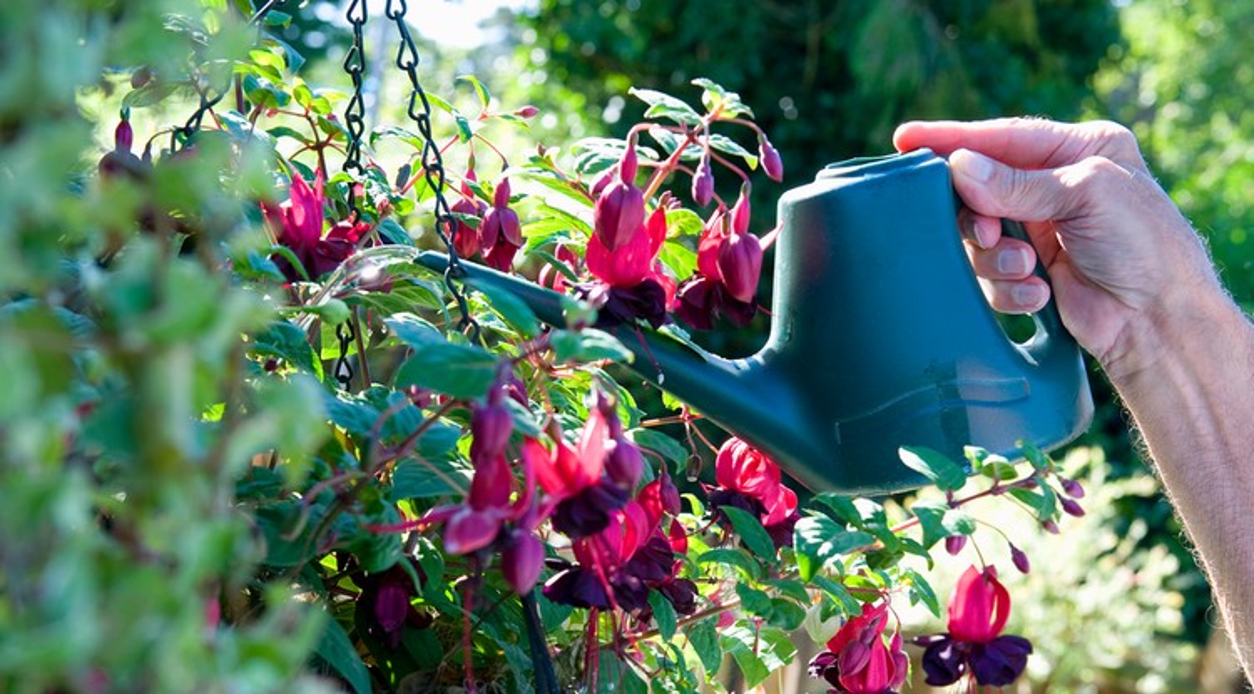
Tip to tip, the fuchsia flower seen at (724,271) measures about six centimetres.
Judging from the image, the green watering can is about thirty centimetres long.
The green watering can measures fifteen centimetres across.
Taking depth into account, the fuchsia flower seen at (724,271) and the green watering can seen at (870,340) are ten centimetres apart.
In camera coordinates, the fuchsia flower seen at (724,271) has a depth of eighty-seven centimetres.
